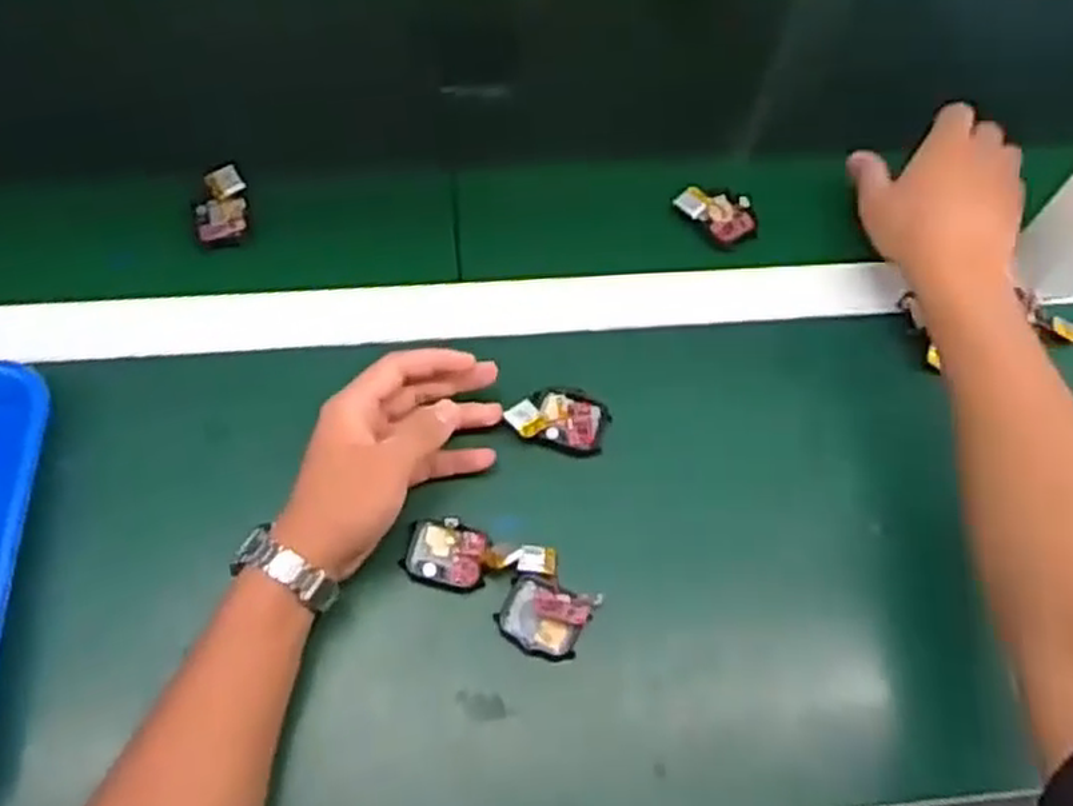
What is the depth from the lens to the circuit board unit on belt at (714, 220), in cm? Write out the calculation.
Opposite edges: (673, 206), (752, 206)
Physical size across the view ≈ 5.6 cm
Size in the image = 752 − 673 = 79 px
Focal length ≈ 940 px
Depth = focal length × physical size ÷ size in the image = 940 × 5.6 ÷ 79 = 66.6 cm
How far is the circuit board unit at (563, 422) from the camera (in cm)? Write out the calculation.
Opposite edges: (503, 412), (601, 443)
Physical size across the view ≈ 6.3 cm
Size in the image = √((601 − 503)² + (443 − 412)²) = 103 px
Depth = focal length × physical size ÷ size in the image = 940 × 6.3 ÷ 103 = 57.5 cm
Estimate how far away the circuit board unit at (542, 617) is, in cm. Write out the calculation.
Opposite edges: (507, 594), (581, 634)
Physical size across the view ≈ 4.7 cm
Size in the image = √((581 − 507)² + (634 − 594)²) = 84 px
Depth = focal length × physical size ÷ size in the image = 940 × 4.7 ÷ 84 = 52.6 cm
